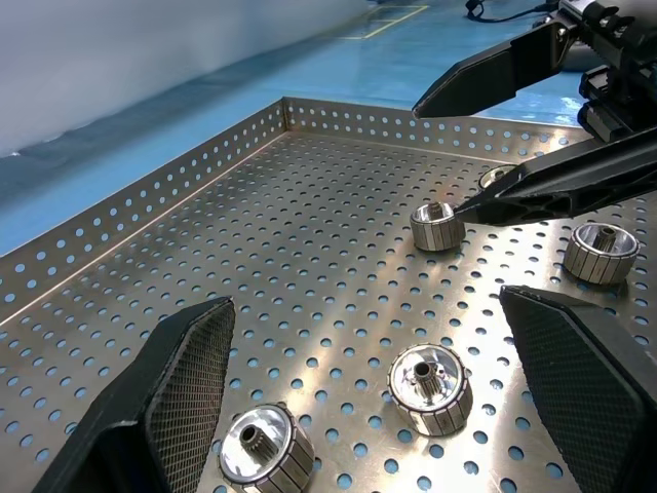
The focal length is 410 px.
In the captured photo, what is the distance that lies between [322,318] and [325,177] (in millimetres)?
169

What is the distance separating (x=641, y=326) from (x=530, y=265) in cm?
6.5

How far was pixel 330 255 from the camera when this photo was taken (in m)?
0.280

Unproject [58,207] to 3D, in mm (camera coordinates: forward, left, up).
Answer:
(376, 255, 38)

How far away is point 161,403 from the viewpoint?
64 millimetres

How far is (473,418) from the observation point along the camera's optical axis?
0.595 ft

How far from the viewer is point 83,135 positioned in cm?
51.6

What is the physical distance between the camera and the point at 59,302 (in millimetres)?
268

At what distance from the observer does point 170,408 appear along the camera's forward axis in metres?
0.067

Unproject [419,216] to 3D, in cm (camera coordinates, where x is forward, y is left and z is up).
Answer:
(27.8, -6.2, 2.2)

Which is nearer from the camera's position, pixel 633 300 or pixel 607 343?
pixel 607 343

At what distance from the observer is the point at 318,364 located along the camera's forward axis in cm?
21.1

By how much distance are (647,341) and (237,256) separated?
0.249m

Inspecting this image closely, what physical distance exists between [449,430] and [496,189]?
0.344 feet

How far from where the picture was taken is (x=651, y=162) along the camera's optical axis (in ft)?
0.426

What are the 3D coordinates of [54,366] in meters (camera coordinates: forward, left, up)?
(0.228, 0.156, -0.067)

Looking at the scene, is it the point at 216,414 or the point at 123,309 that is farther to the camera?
the point at 123,309

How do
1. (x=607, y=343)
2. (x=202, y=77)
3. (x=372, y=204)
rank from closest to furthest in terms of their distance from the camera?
(x=607, y=343)
(x=372, y=204)
(x=202, y=77)

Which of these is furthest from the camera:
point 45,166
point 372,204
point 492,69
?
point 45,166

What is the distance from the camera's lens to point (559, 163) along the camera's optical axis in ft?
0.448

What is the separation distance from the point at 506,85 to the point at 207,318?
189mm
